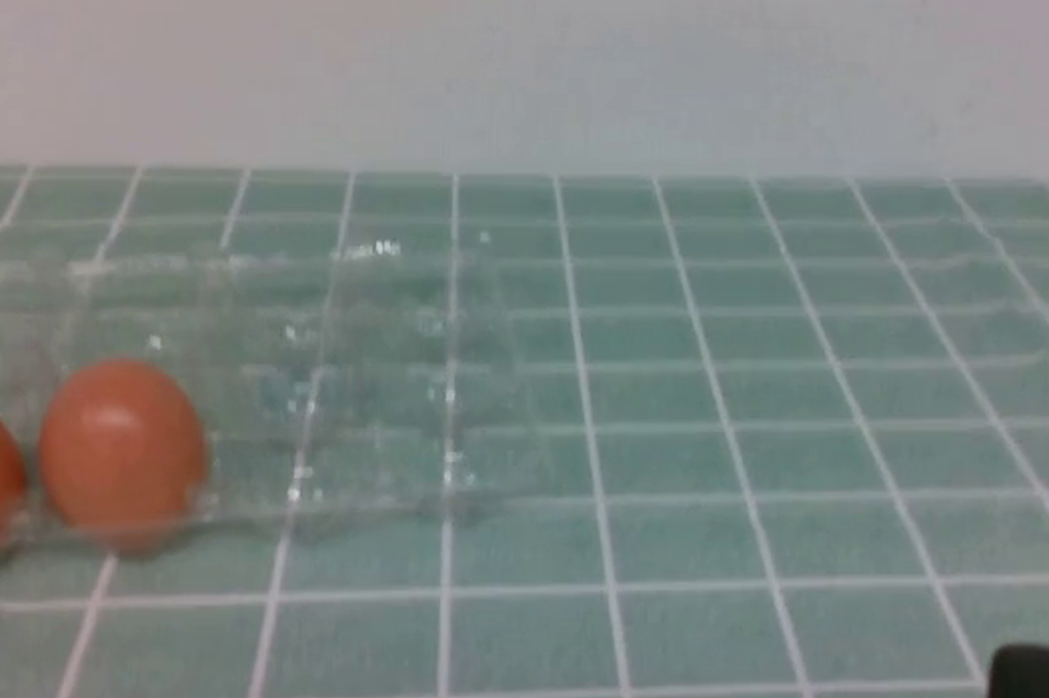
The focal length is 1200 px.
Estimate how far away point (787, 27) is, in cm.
54.9
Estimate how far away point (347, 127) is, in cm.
55.8
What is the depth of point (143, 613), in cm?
33.1
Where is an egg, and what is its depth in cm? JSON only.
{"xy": [123, 433], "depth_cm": 34.0}
